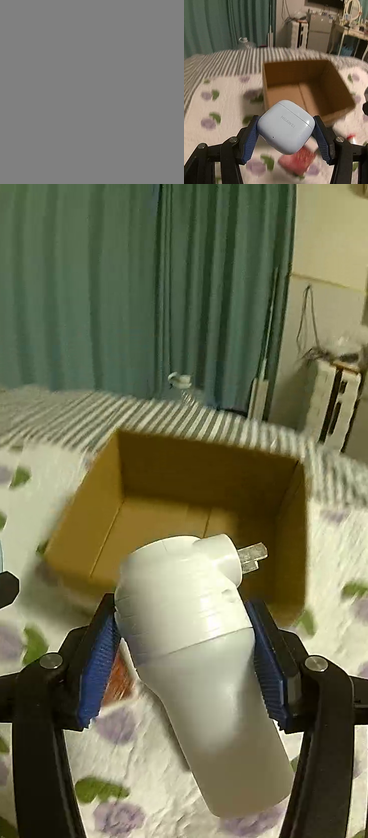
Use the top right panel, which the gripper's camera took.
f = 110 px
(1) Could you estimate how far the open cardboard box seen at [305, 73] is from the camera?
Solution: 36.2 centimetres
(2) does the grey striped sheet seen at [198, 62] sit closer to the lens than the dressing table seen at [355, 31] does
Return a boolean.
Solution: true
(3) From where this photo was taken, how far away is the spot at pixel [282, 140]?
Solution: 8.8 centimetres
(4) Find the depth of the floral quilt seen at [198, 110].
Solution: 28.3 centimetres
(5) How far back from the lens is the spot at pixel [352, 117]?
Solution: 31.7 centimetres
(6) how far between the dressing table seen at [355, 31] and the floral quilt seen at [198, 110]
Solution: 221.6 centimetres
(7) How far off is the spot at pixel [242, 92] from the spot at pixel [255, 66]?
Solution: 12.9 centimetres
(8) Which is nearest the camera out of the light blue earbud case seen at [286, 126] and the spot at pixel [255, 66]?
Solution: the light blue earbud case seen at [286, 126]
